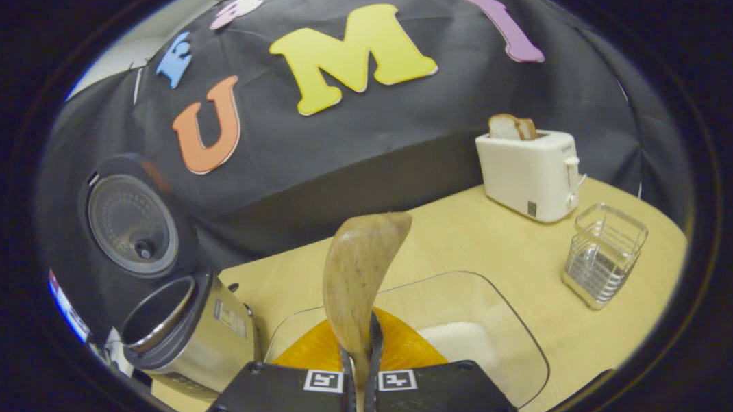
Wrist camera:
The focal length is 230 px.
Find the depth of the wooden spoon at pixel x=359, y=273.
Maybe 85 millimeters.
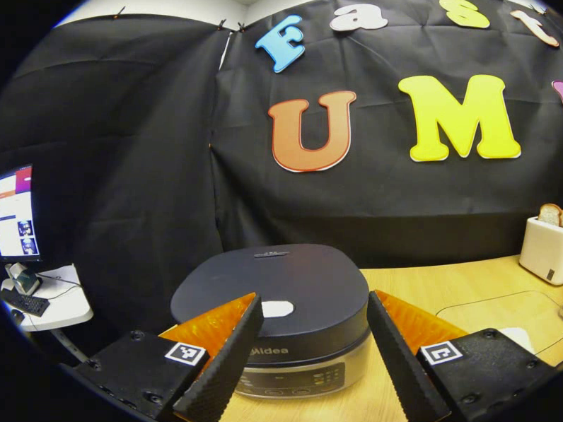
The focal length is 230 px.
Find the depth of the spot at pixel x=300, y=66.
Maybe 659 millimeters.
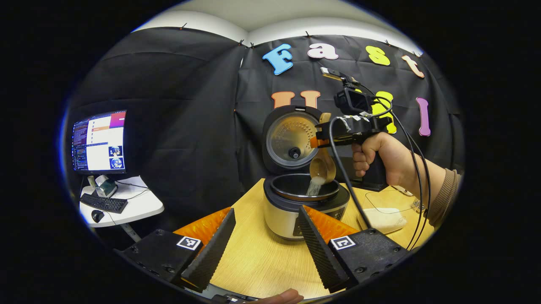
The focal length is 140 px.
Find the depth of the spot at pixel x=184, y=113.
Maybe 650 millimeters.
